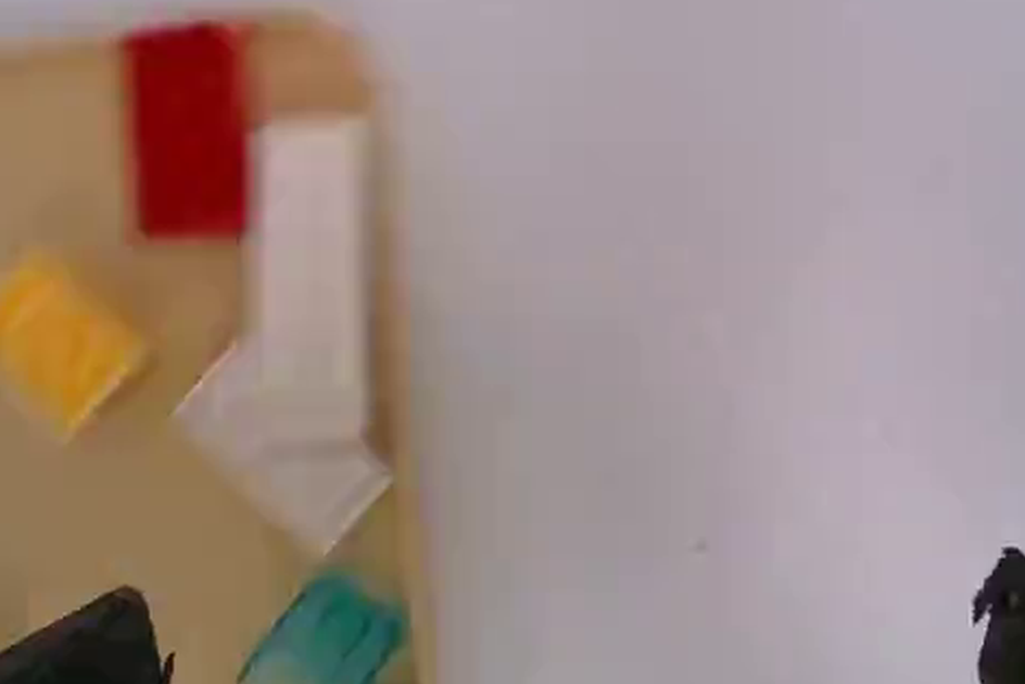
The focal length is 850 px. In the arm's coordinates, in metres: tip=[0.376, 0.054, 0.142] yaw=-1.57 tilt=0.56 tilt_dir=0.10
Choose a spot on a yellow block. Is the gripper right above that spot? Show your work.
Yellow block: pixel (57, 339)
Going straight down, the gripper lands at: (607, 488)
Gap right in the picture ≈ -0.164 m
Gap up in the picture ≈ 0.046 m
Picture right, in the arm's axes = (cos(yaw), sin(yaw)) = (cos(-1.57), sin(-1.57)) = (0.001, -1.000)
Picture up, in the arm's axes = (-sin(yaw), cos(yaw)) = (1.000, 0.001)
Move = gap right · picture right + gap up · picture up = -0.164 · (0.001, -1.000) + 0.046 · (1.000, 0.001) = (0.046, 0.164) m
New position = tip + move = (0.376, 0.054) + (0.046, 0.164) = (0.422, 0.218) m
Distance to move = √(0.046² + 0.164²) = 0.170 m
Lined up (within 0.02 m)? 0.170 ≥ 0.02, so no
